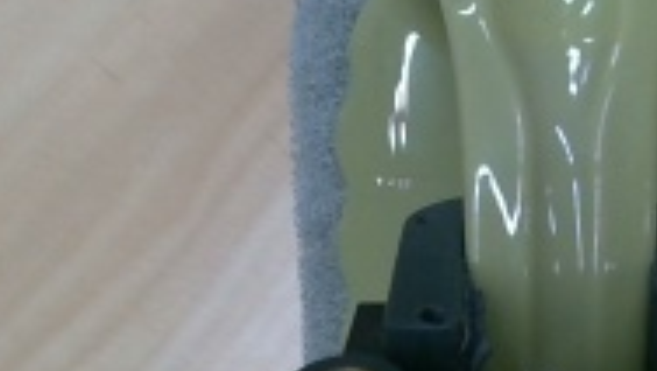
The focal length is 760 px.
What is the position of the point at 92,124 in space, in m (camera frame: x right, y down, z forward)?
(-0.066, -0.017, 0.233)

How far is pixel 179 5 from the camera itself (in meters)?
0.23

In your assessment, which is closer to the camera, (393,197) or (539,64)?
(539,64)

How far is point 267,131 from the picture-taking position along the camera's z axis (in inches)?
8.38

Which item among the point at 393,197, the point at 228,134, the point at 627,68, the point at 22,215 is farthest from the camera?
the point at 22,215

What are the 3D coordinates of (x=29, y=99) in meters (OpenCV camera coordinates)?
(-0.086, -0.025, 0.242)

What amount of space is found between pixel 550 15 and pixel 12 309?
0.20 m

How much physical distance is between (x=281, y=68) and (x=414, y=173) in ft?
0.39

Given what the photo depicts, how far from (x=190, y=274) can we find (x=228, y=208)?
21 mm

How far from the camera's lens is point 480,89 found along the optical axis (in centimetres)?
8.3

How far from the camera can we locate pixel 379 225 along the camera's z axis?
108mm

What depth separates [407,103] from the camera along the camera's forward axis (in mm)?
100

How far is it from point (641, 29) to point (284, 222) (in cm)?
14.0

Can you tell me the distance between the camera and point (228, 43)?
0.22 m

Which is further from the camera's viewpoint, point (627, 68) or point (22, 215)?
point (22, 215)

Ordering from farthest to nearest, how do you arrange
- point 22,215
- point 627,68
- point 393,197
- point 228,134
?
1. point 22,215
2. point 228,134
3. point 393,197
4. point 627,68

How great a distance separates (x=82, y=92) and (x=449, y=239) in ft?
0.56

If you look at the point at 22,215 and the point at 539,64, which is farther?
the point at 22,215

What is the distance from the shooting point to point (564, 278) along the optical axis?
0.262 ft

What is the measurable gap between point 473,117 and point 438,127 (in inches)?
0.60

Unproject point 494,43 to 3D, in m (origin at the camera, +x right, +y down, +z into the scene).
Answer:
(0.018, -0.016, 0.082)

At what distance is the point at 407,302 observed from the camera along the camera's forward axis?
78 millimetres

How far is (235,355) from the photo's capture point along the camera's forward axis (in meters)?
0.21
